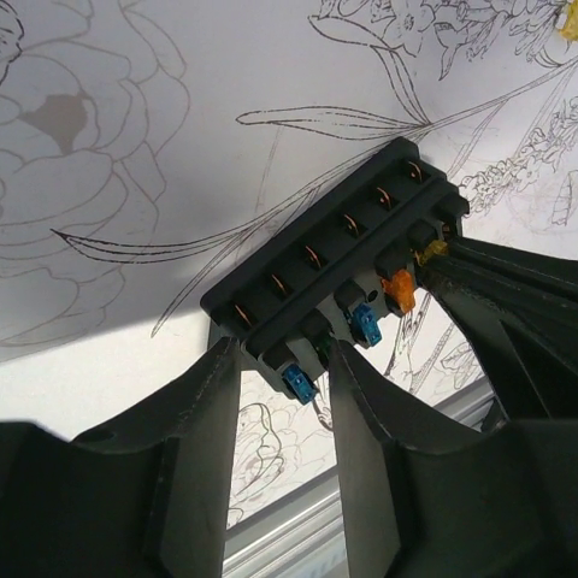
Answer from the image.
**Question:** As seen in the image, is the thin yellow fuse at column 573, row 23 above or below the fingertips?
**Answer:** The thin yellow fuse at column 573, row 23 appears above the fingertips in the image.

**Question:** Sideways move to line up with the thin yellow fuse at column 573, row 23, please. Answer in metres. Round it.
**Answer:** My estimate is 0.12 metres right.

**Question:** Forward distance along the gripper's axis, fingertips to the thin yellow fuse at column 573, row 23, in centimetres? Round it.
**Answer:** 12 centimetres from the fingertips.

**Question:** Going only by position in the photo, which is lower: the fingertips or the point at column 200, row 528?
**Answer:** In the photo, the point at column 200, row 528 appears lower than the fingertips.

